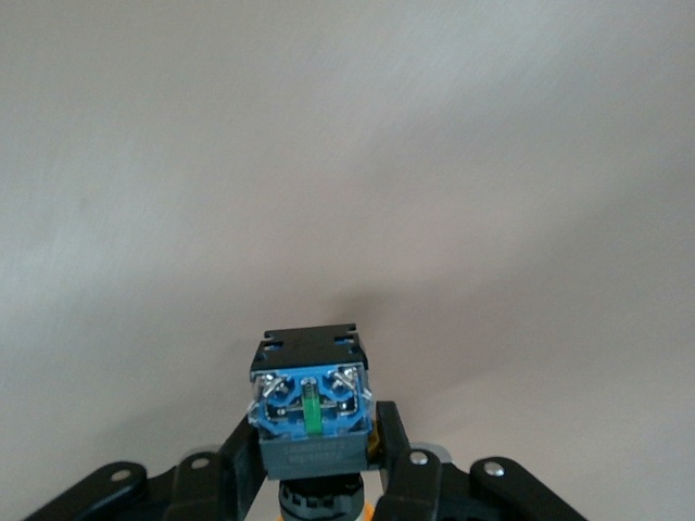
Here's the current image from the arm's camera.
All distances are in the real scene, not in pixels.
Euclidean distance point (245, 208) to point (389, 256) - 2.4 in
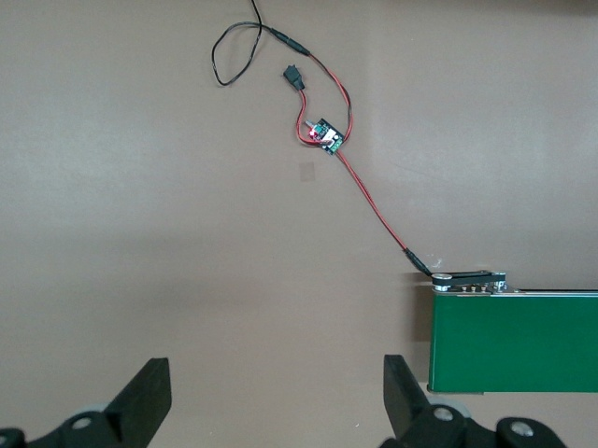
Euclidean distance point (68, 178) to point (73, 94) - 5.1 in
